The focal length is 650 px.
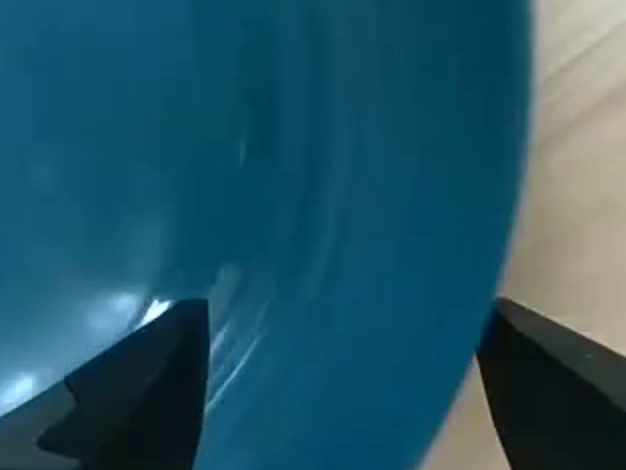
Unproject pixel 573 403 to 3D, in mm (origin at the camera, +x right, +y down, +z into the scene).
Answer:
(31, 20, 79)

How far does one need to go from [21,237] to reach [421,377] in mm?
83

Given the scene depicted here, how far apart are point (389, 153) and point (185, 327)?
50mm

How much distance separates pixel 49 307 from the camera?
0.132m

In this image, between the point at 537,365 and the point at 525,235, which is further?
the point at 525,235

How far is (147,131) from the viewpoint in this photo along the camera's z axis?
0.122 meters

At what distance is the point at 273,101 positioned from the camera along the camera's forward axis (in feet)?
0.395

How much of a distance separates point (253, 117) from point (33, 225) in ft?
0.162

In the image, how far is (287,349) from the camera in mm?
129

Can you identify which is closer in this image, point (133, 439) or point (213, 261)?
point (133, 439)

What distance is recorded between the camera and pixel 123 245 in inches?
5.06

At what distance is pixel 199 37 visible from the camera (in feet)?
0.385

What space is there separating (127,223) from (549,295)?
0.282 ft

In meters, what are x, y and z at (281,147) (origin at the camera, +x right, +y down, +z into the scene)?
(-0.006, -0.017, 0.123)

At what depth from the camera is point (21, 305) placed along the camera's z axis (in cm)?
13.2

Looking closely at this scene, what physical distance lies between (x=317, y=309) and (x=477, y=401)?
0.042m

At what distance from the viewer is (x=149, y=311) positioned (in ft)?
0.432

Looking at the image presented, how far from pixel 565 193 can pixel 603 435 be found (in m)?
0.064

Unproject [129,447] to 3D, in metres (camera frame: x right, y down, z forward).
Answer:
(-0.019, 0.022, 0.067)

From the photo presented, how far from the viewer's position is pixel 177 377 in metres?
0.083

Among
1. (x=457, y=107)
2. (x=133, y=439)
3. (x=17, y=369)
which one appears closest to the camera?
(x=133, y=439)

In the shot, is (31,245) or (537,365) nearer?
(537,365)

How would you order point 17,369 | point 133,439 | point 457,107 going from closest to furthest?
1. point 133,439
2. point 457,107
3. point 17,369
